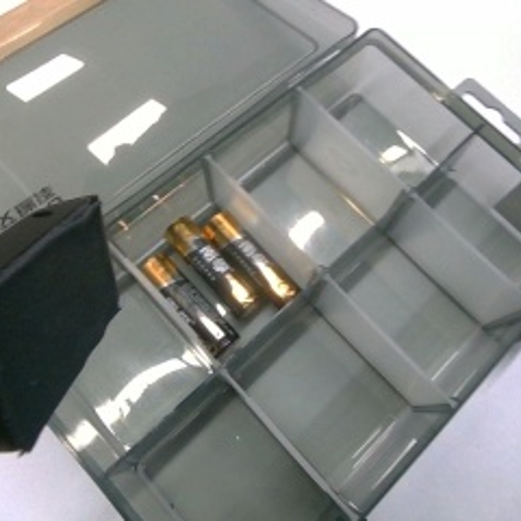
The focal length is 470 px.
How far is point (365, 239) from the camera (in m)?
0.192
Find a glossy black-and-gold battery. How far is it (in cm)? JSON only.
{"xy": [233, 287], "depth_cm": 19.1}
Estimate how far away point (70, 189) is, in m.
0.208
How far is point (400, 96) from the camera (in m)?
0.223
